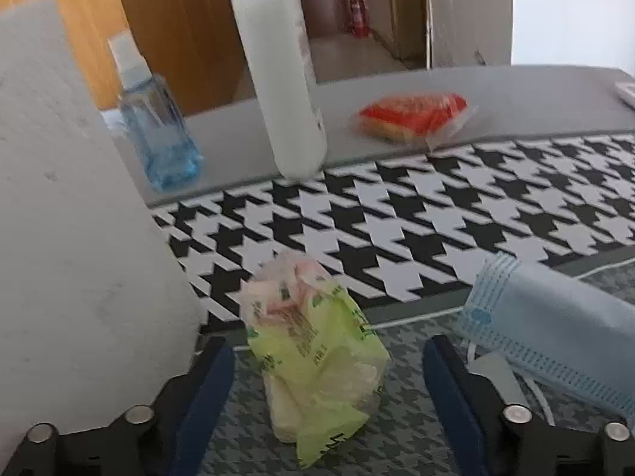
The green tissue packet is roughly 1.8 inches across.
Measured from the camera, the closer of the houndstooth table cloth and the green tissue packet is the green tissue packet.
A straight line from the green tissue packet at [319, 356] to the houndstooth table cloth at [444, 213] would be 4.7 inches long.
